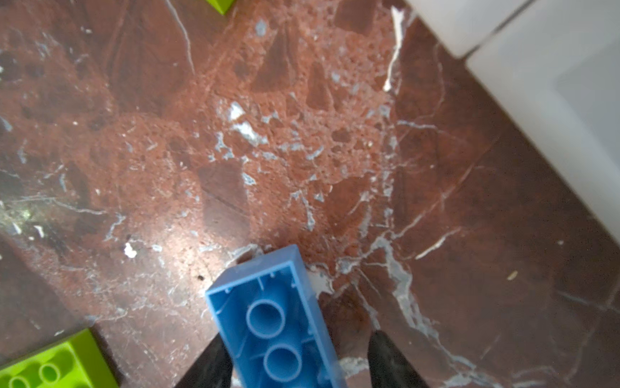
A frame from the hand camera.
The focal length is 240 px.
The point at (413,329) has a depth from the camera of 10cm.
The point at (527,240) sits 10cm from the camera.
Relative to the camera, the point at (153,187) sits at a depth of 10cm.
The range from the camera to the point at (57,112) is 10cm.
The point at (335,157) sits 10cm from the camera.
